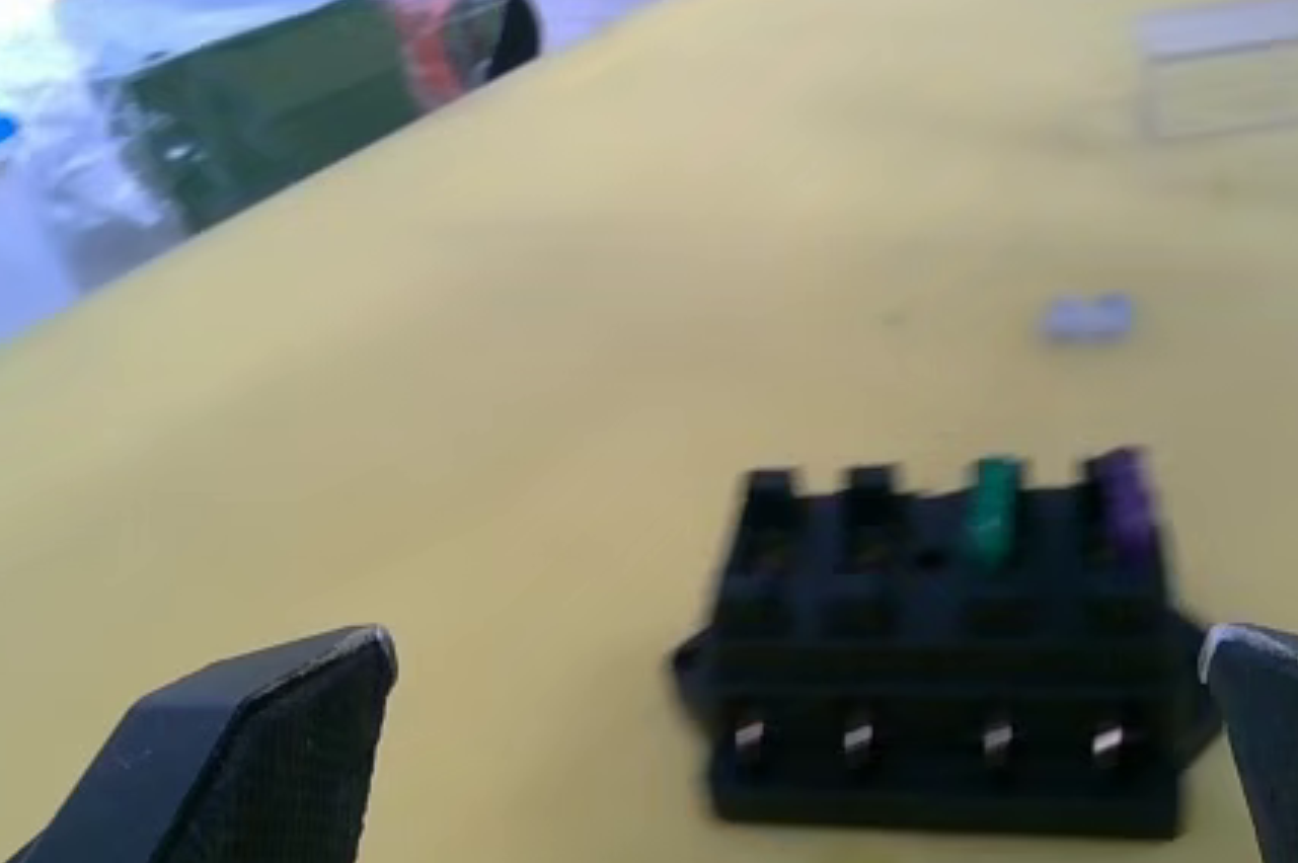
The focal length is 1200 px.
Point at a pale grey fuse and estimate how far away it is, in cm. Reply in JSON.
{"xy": [1089, 314], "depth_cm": 25.7}
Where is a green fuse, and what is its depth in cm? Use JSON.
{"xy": [995, 502], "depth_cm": 16.5}
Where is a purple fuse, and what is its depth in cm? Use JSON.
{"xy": [1114, 490], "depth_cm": 16.5}
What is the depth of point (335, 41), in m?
0.501
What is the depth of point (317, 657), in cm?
8.9
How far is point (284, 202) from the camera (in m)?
0.460
